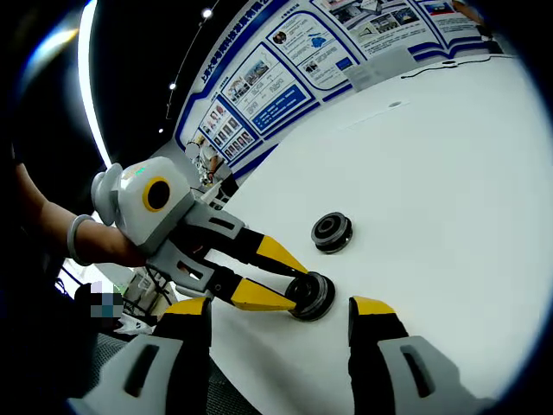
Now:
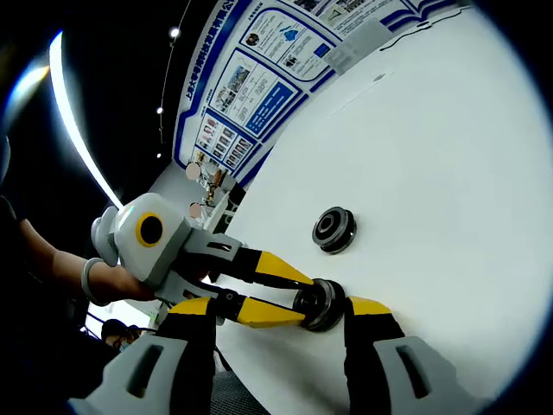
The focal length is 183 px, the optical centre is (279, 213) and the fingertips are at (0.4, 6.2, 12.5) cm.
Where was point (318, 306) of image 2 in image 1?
[311, 297]
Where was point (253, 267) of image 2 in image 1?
[254, 249]
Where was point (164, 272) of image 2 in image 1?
[161, 240]
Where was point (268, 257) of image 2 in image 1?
[269, 241]
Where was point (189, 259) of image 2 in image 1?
[188, 232]
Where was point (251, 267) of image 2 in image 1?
[253, 248]
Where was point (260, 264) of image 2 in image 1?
[261, 247]
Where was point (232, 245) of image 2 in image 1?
[234, 224]
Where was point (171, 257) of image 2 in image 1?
[170, 226]
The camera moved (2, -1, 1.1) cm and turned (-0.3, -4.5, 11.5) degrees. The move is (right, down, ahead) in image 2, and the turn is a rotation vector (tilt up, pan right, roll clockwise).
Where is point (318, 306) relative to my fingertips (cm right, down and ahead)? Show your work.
Same point in image 1: (311, 297)
Lens distortion: large, but it has little effect on this depth
Without the rotation = (311, 297) rotated by (0.3, 4.5, -11.5) degrees = (342, 288)
Parallax in x = 342 − 318 = 24 px
Pixels from centre = 342 − 279 = 63 px
Depth = (focal length × move right − pixels from centre × move ahead) ÷ parallax = (183 × 2 − 63 × 1.1) ÷ 24 = (366 − 69.3) ÷ 24 = 296.7 ÷ 24 = 12.4 cm
Right of the camera ≈ 2.9 cm
Down from the camera ≈ 7.0 cm
Offset = (right, down, depth) − fingertips = (2.9, 7.0, 12.4) − (0.4, 6.2, 12.5) = (2.5, 0.8, -0.1) cm
Between the fingers? maybe
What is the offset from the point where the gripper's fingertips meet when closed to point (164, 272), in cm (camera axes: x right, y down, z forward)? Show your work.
Same point in image 1: (161, 240)
Lens distortion: too large to triangulate
Depth by eye ≈ 13.7 cm
Right of the camera ≈ -10.5 cm
Down from the camera ≈ 5.4 cm
Offset = (right, down, depth) − fingertips = (-10.5, 5.4, 13.7) − (0.4, 6.2, 12.5) = (-10.9, -0.8, 1.2) cm
Between the fingers? no
